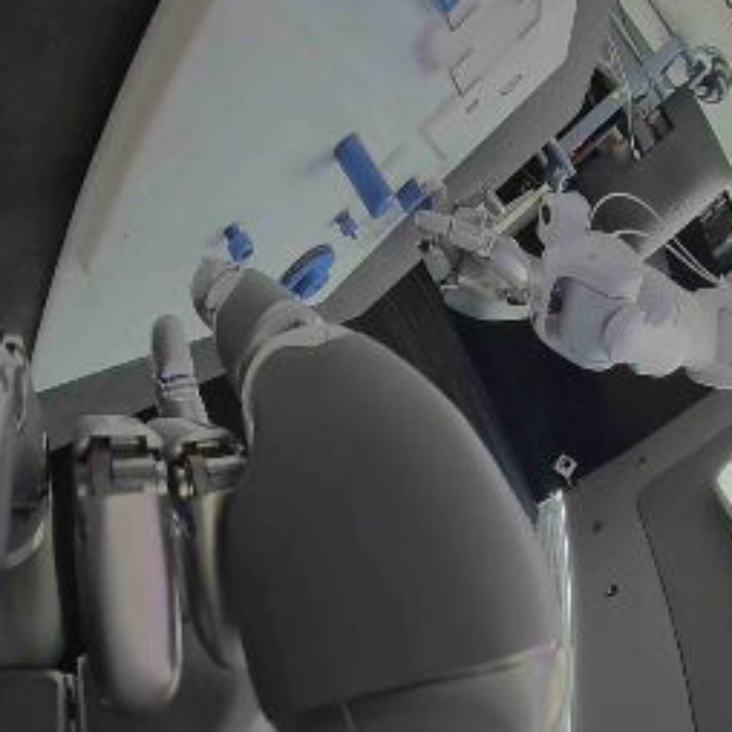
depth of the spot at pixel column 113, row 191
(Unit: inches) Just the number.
4.1

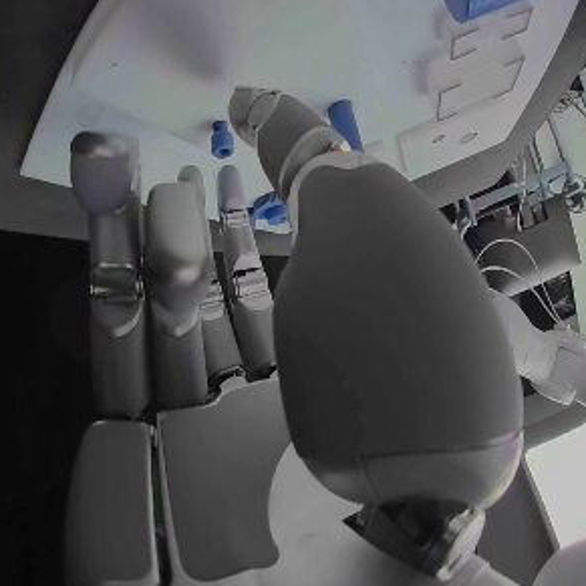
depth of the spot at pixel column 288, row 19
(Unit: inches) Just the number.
3.1

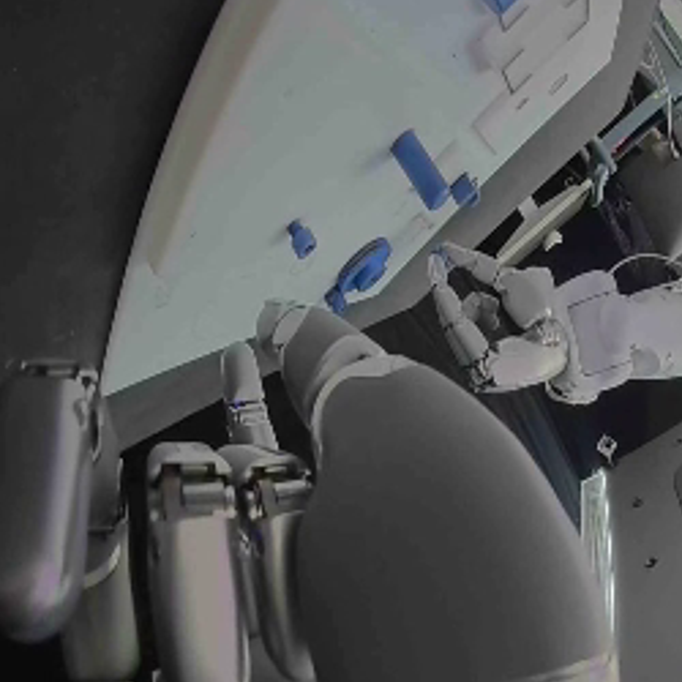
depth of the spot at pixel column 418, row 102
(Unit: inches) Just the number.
7.2

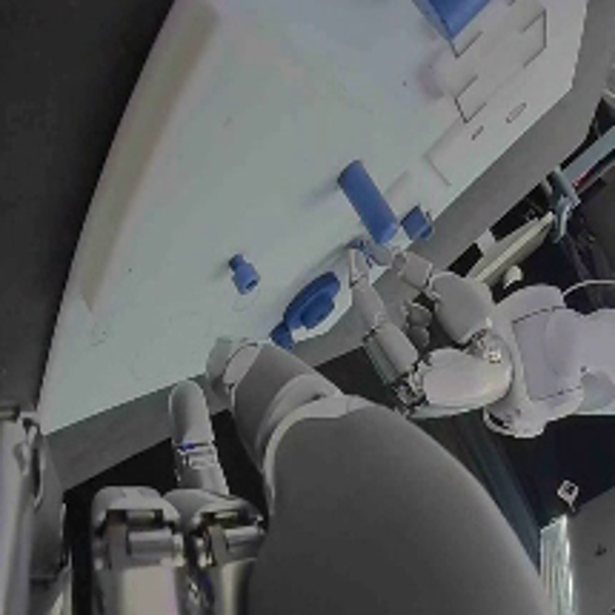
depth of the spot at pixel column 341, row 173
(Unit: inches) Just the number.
7.9

